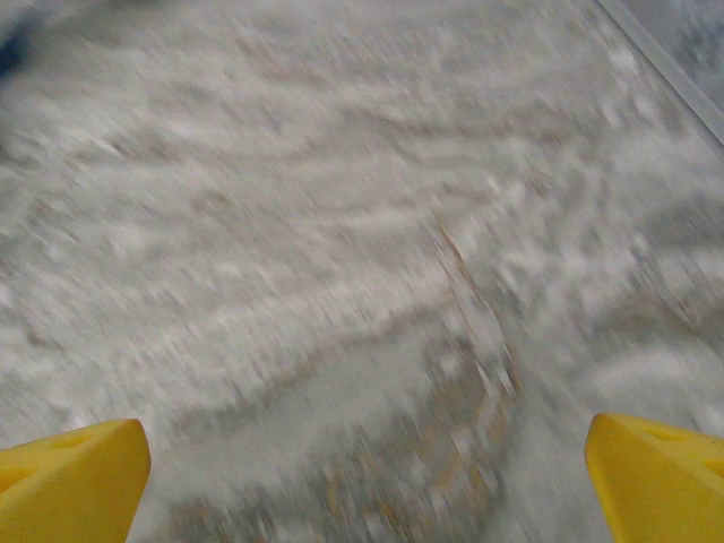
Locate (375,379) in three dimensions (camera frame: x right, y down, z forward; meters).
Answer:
(0.004, 0.036, 0.150)

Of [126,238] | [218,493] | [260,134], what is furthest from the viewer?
[260,134]

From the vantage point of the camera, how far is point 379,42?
0.251 metres

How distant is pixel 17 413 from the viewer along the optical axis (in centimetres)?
14.4

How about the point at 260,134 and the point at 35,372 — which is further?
the point at 260,134

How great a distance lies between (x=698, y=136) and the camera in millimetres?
210

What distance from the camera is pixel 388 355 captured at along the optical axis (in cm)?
15.4

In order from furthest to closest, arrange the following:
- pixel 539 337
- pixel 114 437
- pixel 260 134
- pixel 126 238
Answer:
pixel 260 134
pixel 126 238
pixel 539 337
pixel 114 437

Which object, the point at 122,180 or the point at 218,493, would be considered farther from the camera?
the point at 122,180

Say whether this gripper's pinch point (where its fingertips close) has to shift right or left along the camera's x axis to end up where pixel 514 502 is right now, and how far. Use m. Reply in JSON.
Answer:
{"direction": "right", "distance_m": 0.044}

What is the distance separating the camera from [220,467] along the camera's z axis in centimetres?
13.6

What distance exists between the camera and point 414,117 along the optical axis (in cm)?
21.8

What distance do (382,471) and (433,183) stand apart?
0.119 meters

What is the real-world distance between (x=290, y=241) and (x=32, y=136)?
14.6 cm

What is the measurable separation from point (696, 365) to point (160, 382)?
0.185 m

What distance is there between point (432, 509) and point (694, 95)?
0.789ft

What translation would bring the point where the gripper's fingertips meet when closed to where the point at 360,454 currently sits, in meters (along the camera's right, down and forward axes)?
(-0.002, 0.022, 0.044)

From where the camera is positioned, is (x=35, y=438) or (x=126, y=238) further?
(x=126, y=238)

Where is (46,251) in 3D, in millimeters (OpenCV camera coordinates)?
(-129, -8, 178)

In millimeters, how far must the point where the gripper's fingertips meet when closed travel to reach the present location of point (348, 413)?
52

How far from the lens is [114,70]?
0.239 metres

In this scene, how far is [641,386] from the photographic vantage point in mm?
148

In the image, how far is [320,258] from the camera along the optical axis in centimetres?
17.5

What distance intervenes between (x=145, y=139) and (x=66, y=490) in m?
0.181

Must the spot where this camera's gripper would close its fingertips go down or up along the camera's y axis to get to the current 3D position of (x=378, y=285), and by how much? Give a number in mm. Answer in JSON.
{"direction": "up", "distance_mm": 30}

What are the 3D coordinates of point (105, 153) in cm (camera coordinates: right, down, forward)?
(-12.1, -5.6, 20.6)

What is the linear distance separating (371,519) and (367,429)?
0.084ft
